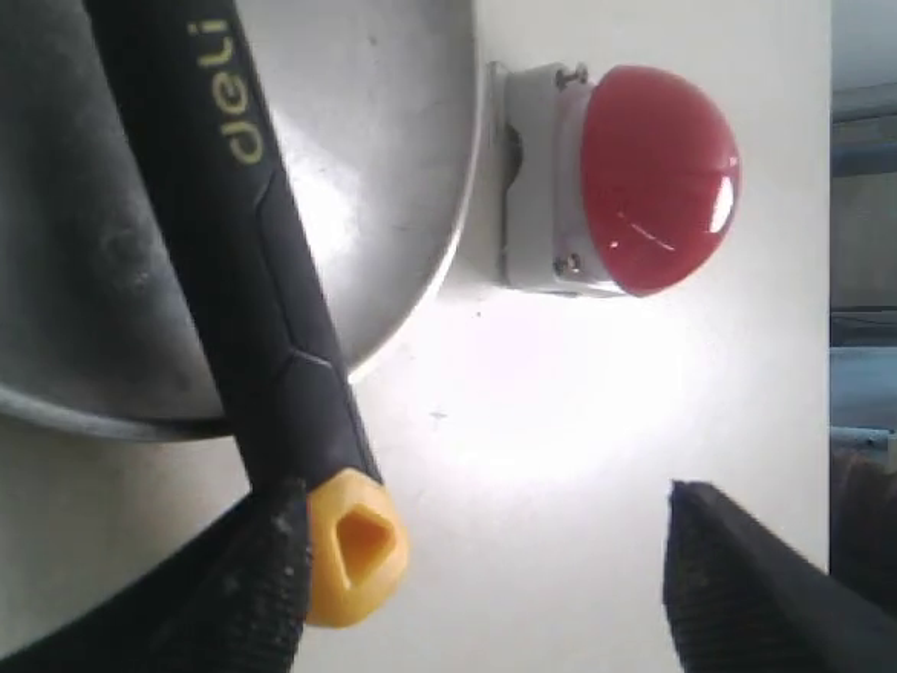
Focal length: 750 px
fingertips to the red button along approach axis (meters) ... 0.174
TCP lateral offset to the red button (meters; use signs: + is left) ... -0.061
